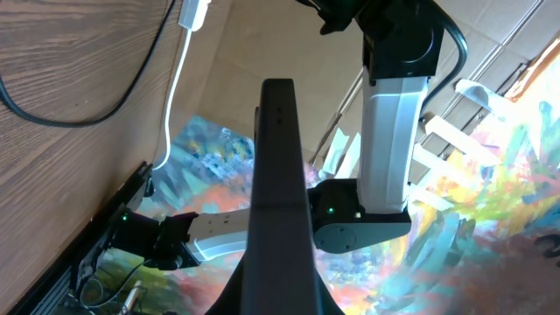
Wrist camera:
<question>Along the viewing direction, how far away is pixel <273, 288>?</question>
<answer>Pixel <273, 288> sits about 6.3 centimeters away.</answer>
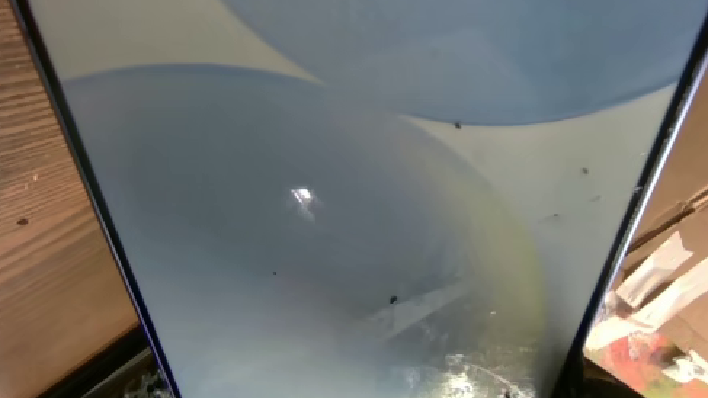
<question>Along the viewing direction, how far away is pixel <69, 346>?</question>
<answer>Pixel <69, 346> sits about 30.6 centimeters away.</answer>
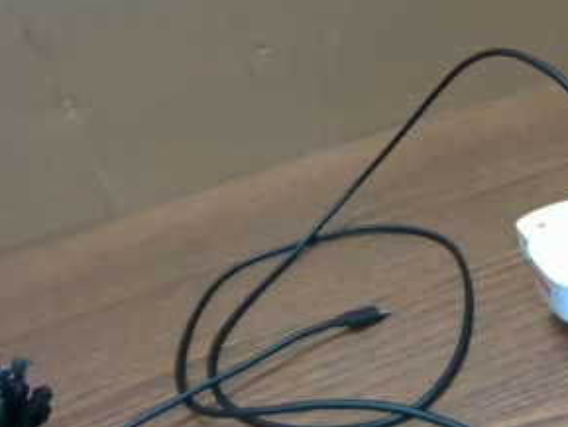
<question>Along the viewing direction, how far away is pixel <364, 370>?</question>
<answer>Pixel <364, 370> sits about 35.7 centimeters away.</answer>
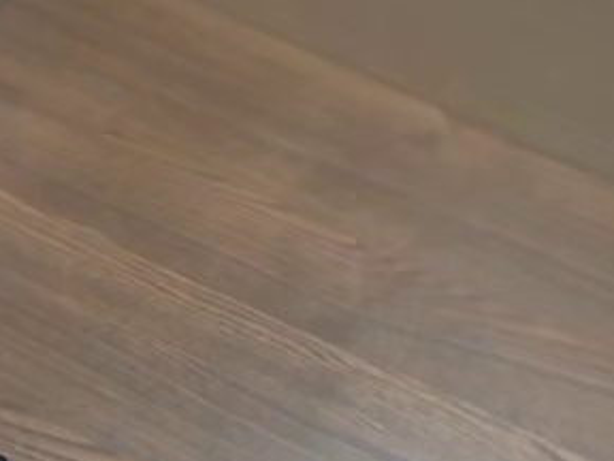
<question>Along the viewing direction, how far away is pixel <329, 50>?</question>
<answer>Pixel <329, 50> sits about 85.5 centimeters away.</answer>
